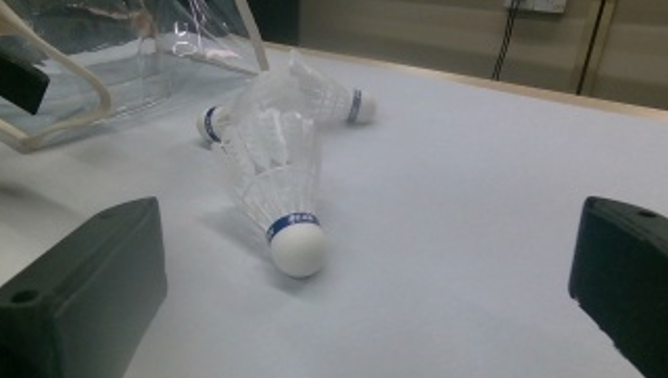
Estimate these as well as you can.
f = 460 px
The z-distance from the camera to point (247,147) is 22.9 centimetres.
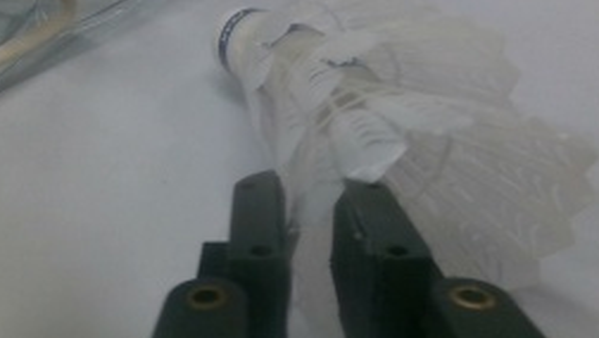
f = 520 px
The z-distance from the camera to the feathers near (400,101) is 10.9 centimetres.
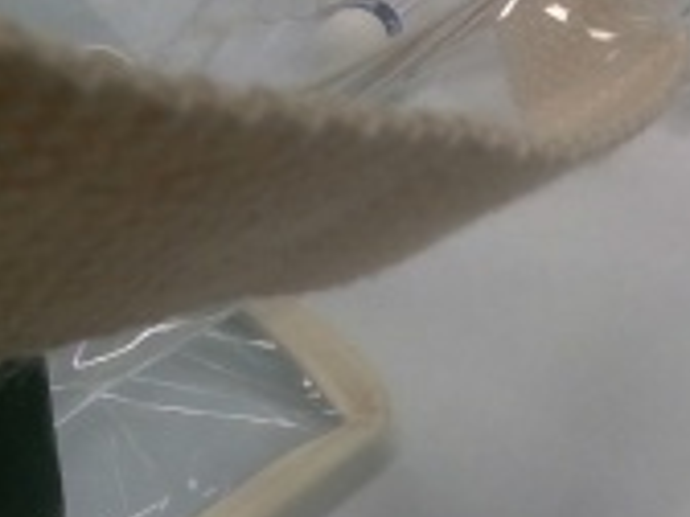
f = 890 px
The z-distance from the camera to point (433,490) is 17.3 centimetres.
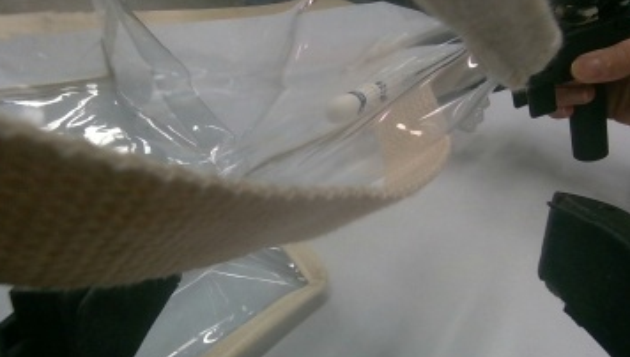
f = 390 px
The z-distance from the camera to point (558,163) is 33.1 centimetres.
